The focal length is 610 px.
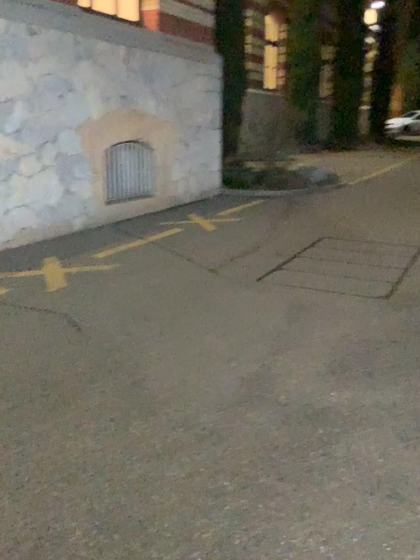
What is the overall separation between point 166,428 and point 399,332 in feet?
6.33

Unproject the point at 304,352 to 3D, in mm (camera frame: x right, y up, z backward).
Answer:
(594, -458, -3839)

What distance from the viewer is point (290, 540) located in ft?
7.26

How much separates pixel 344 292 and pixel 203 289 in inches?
44.0

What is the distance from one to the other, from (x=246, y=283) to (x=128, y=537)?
2926 mm

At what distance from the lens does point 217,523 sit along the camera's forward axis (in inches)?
90.9

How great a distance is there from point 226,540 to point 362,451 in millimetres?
860

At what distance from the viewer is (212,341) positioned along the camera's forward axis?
3983 mm

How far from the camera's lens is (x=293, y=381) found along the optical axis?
3461 mm

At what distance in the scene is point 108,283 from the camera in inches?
195

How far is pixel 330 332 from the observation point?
163 inches

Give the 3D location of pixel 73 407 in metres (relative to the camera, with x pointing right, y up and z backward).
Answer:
(-0.69, -0.65, -3.16)

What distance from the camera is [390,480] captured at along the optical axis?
8.43 ft

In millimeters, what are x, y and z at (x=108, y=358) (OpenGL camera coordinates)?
(-611, -474, -3725)

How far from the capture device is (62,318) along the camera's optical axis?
14.2ft

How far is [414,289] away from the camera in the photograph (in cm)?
483

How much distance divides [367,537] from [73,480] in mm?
1193

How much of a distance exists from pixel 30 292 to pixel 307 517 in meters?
3.18
